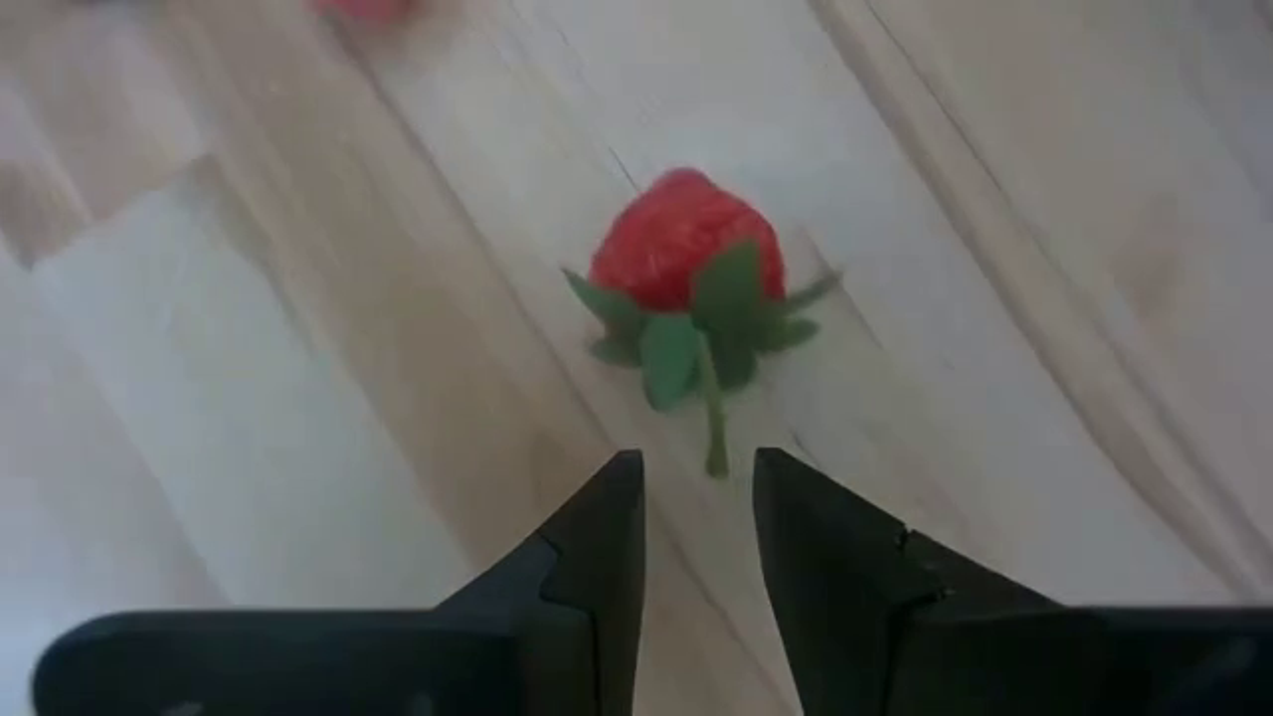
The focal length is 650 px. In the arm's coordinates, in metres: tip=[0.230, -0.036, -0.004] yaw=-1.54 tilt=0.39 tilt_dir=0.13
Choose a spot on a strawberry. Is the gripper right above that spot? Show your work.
Strawberry: pixel (683, 251)
Where the gripper would land: (699, 463)
Error right in the image ≈ -0.004 m
Error up in the image ≈ 0.036 m
Image right, in the arm's axes = (cos(yaw), sin(yaw)) = (cos(-1.54), sin(-1.54)) = (0.031, -1.000)
Image up, in the arm's axes = (-sin(yaw), cos(yaw)) = (1.000, 0.031)
Move = error right · image right + error up · image up = -0.004 · (0.031, -1.000) + 0.036 · (1.000, 0.031) = (0.036, 0.005) m
Goal = tip + move = (0.230, -0.036) + (0.036, 0.005) = (0.266, -0.031) m
Length of the move = √(0.036² + 0.005²) = 0.036 m
Lined up (within 0.02 m)? 0.036 ≥ 0.02, so no
